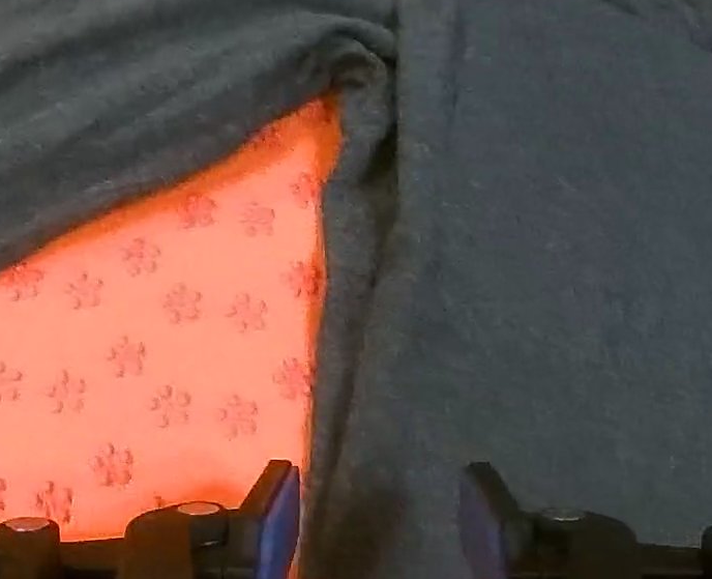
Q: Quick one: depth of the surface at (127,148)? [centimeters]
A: Somewhere near 20.9 cm.
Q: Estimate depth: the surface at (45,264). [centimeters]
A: The surface at (45,264) sits about 20.4 cm away.
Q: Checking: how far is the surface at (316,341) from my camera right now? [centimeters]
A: It's about 21.1 cm away.
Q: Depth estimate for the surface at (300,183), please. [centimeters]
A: Its depth is about 23.2 cm.
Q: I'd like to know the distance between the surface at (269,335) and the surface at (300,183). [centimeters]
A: 5.0 cm
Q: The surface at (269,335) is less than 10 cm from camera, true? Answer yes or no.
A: No
